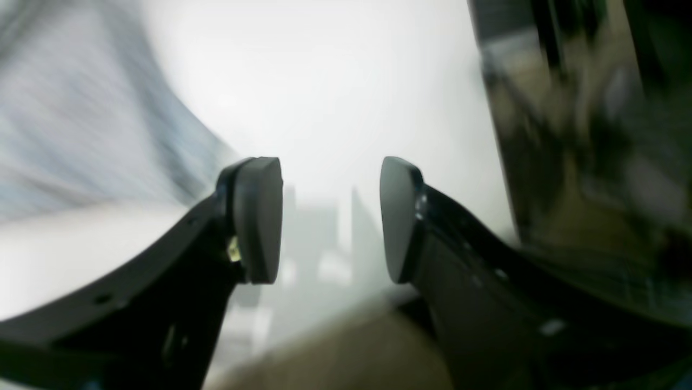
Is the distance from the camera to pixel (x=233, y=235) greater than the distance to pixel (x=356, y=64)? (yes/no)
No.
What's the depth of pixel (x=466, y=236) in this frame?
7.0 centimeters.
At what distance from the camera does pixel (x=221, y=101) appear?
17.4 centimeters.
how far is pixel (x=221, y=101) from pixel (x=233, y=235) in real life
12.1 centimeters.
Compute the depth of pixel (x=48, y=76) in camera coordinates.
14.5 centimeters.
How far off is pixel (x=266, y=149) from whoever took this picture?
19.0 centimeters.
Report the point-to-point distance between pixel (x=266, y=149) and pixel (x=48, y=76).
11.2 centimeters.
Looking at this photo, what's the depth of pixel (x=440, y=216)?
7.7 centimeters.
